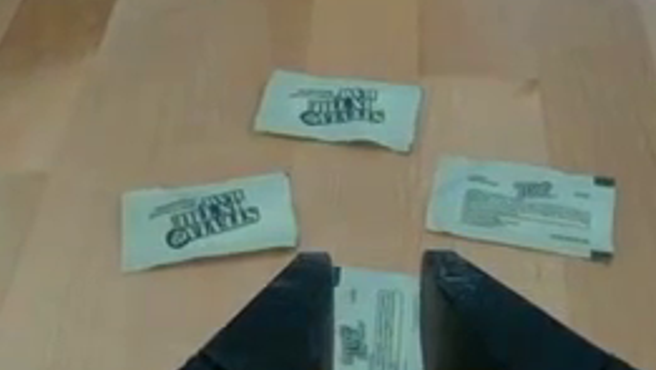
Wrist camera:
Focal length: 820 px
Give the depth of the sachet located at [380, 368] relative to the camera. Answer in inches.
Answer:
10.1 inches
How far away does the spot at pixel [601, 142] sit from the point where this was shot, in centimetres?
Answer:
31.5 centimetres
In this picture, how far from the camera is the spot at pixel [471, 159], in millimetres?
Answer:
309 millimetres
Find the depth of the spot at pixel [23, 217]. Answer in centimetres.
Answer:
29.7 centimetres
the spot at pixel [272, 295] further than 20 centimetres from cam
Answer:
Nope
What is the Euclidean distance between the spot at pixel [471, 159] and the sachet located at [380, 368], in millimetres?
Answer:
92 millimetres
